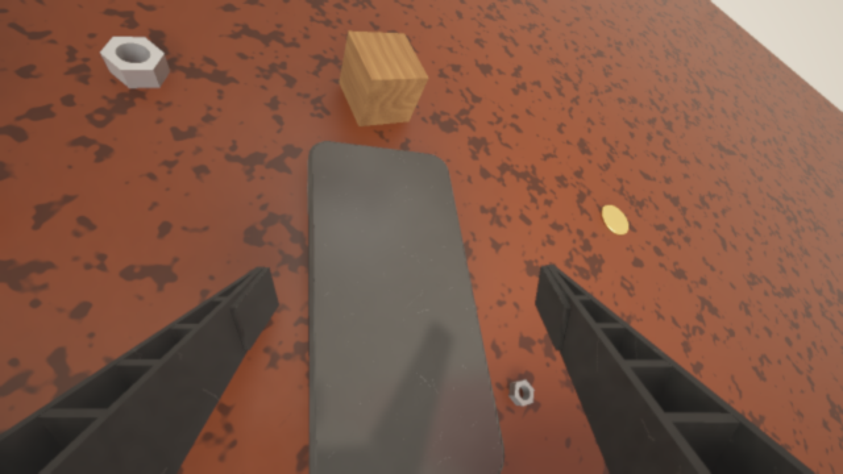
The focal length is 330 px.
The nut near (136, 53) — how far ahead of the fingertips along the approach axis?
Roughly 7 centimetres.
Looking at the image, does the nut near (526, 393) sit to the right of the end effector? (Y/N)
Y.
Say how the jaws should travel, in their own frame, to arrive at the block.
Left: 2 centimetres, up: 7 centimetres, forward: 8 centimetres.
